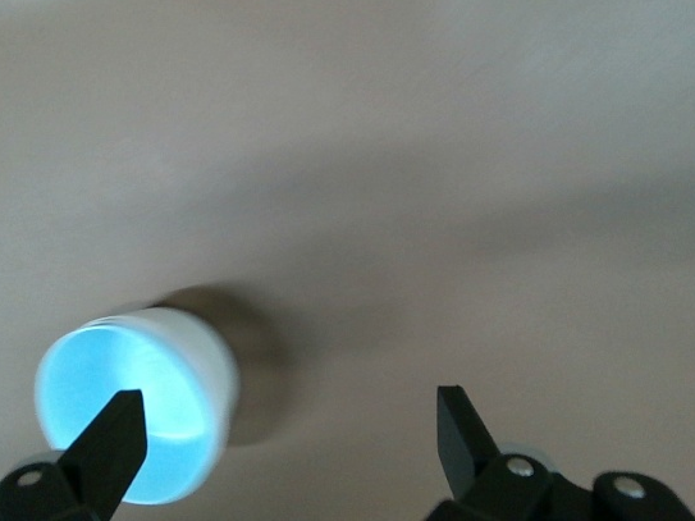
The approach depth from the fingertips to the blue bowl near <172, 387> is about 6.5 inches.
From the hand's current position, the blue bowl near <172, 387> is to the left.
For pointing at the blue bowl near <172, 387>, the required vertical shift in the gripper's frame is down.
